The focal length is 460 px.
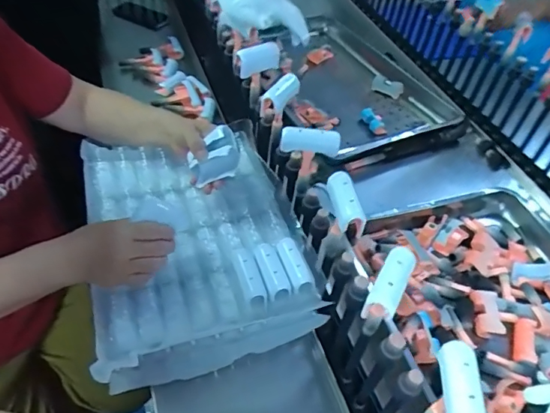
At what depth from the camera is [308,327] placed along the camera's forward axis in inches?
22.92

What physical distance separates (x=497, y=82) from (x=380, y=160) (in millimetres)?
334

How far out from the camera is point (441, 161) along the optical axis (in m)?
1.343

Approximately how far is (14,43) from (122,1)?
29.32 inches

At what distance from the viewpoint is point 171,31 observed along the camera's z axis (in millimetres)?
1099

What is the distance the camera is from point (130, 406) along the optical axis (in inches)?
32.81

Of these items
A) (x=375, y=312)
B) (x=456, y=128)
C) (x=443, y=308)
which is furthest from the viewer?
(x=456, y=128)

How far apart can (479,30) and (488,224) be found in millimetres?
483

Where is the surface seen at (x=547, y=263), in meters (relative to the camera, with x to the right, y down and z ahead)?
(0.479, 0.101, 0.804)

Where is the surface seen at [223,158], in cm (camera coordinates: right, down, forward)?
(-7.1, -6.7, 63.2)

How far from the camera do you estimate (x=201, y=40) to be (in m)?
1.075

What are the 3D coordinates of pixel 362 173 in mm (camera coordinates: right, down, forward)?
(186, -71, 976)

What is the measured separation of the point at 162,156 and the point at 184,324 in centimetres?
28.2

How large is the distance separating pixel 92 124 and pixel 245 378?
0.473 meters

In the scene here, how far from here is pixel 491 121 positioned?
1.051m

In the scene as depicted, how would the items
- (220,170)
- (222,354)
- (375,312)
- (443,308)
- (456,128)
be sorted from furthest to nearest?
(456,128)
(443,308)
(220,170)
(222,354)
(375,312)

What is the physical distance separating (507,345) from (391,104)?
0.649m

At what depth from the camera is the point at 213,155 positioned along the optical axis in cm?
63.0

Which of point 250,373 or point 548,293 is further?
point 548,293

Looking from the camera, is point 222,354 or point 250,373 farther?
point 250,373

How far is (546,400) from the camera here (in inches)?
24.74

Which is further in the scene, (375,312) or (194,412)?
(194,412)

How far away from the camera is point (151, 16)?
4.068 ft
